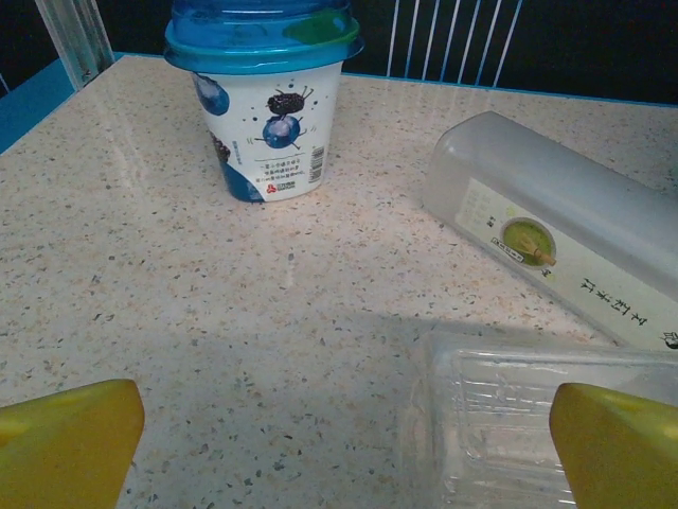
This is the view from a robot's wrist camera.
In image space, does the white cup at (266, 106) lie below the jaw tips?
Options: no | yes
no
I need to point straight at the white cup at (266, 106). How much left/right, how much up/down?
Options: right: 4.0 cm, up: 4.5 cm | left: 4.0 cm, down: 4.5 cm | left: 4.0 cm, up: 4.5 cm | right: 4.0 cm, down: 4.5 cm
left: 4.0 cm, up: 4.5 cm
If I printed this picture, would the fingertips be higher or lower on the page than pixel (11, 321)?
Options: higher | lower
lower
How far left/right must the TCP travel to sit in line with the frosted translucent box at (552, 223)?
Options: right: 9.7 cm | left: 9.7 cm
right: 9.7 cm
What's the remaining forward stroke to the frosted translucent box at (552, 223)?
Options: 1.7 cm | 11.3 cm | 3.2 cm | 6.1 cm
11.3 cm
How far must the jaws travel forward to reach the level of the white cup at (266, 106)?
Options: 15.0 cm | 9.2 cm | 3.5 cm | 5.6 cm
15.0 cm
